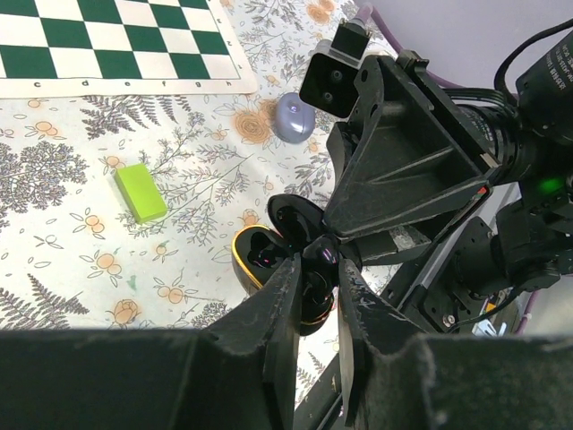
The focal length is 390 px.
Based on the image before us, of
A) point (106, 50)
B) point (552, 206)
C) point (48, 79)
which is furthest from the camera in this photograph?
point (106, 50)

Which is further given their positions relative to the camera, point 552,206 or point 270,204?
point 552,206

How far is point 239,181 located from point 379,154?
0.238 m

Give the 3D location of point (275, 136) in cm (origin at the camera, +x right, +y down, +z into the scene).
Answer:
(-1.2, -9.1, 45.2)

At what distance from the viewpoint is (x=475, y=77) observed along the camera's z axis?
622mm

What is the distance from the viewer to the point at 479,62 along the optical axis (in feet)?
1.993

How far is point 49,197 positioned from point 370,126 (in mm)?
268

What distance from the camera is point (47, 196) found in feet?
1.065

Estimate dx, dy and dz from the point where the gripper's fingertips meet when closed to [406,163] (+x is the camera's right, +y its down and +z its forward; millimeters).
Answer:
(47, -46, 38)

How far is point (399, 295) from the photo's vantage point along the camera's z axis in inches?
16.81

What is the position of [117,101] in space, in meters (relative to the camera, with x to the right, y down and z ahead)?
(-0.161, -0.109, 0.388)

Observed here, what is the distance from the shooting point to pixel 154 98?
408 mm

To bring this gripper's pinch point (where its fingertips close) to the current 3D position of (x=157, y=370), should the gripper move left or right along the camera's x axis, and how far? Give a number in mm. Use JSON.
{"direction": "left", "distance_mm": 23}

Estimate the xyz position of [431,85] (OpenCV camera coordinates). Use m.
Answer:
(0.082, -0.073, 0.210)

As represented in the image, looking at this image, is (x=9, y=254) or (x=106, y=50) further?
(x=106, y=50)

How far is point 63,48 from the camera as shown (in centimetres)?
39.0

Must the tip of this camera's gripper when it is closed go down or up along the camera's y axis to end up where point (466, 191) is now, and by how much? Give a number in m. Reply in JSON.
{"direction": "up", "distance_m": 0.031}

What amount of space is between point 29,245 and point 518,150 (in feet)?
1.158

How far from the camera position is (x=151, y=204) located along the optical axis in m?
0.343

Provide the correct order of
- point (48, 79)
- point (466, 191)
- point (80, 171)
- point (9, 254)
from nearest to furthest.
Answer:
point (466, 191) → point (9, 254) → point (80, 171) → point (48, 79)

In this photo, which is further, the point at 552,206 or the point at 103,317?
the point at 103,317

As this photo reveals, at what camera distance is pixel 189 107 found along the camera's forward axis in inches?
16.56

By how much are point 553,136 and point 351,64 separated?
0.135 meters

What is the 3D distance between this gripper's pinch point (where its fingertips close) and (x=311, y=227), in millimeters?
21

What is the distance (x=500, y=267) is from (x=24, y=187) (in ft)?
1.500

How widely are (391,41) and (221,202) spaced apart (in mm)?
489

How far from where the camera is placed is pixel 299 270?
0.427 feet
